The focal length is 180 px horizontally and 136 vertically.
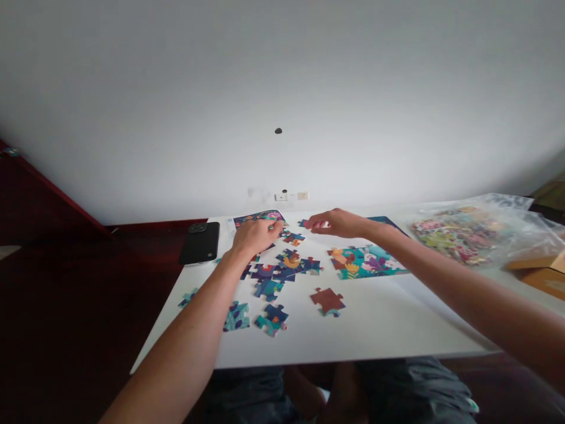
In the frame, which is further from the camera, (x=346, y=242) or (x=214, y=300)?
(x=346, y=242)

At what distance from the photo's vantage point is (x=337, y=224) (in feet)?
1.255

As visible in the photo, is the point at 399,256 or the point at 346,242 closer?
the point at 399,256

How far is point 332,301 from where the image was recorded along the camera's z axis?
33.4cm

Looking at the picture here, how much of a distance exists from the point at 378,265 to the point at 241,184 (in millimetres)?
1233

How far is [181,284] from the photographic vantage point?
38.3 centimetres

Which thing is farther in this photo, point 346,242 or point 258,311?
point 346,242

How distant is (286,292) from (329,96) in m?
1.295

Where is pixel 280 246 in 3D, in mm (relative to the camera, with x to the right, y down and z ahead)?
(-5, 117, 467)

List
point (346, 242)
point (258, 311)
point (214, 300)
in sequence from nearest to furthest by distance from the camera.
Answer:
point (214, 300), point (258, 311), point (346, 242)

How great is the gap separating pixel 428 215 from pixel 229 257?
56.1cm

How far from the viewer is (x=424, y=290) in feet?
1.138

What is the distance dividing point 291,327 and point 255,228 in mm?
232

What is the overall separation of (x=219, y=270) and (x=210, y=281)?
27mm

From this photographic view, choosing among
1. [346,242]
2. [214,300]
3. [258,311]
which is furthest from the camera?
[346,242]

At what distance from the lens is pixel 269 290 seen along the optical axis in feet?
1.177

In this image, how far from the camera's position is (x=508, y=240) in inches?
14.69

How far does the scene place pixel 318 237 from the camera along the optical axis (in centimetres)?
49.2

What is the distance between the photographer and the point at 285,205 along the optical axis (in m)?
1.495

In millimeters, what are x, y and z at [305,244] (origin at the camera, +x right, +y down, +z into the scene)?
(59, 110, 471)

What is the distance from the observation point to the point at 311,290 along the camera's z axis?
1.163 ft

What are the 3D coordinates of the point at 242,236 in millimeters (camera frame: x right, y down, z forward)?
(-87, 69, 387)

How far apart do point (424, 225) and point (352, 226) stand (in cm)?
26.3
